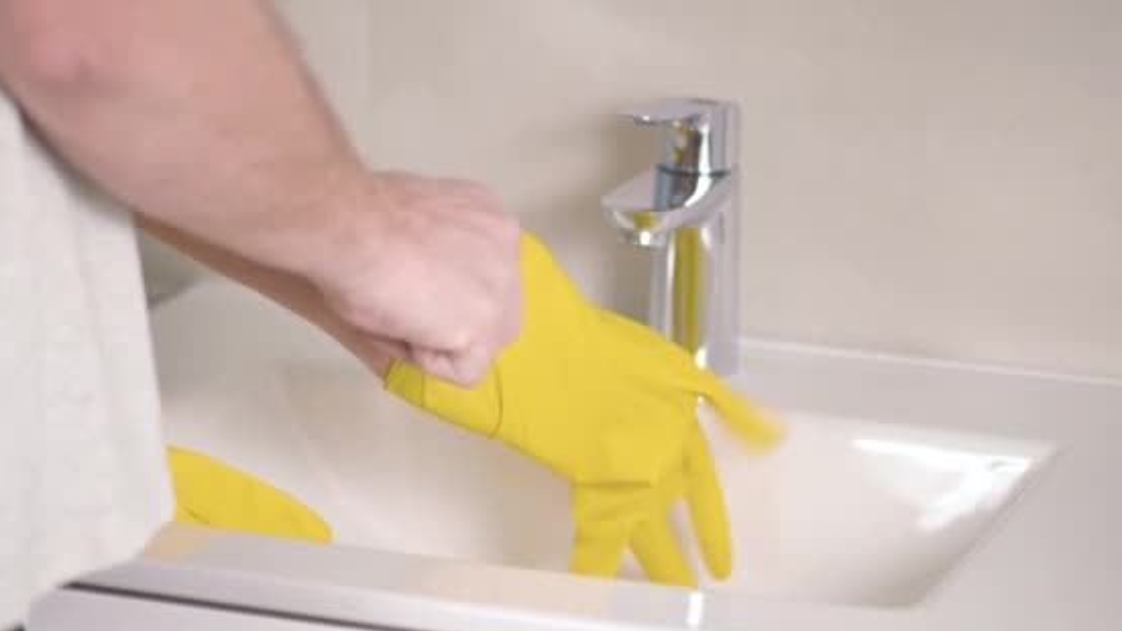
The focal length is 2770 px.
(1) Measure the chrome faucet for me, longest side. Use feet.
Solution: 0.5
(2) To pick up the yellow rubber glove at 603,424, how wide is it across (feet)?
Solution: 0.3
(3) I want to know how far the yellow rubber glove at 603,424 is from the chrome faucet at 689,226. Use feet.
Solution: 0.5
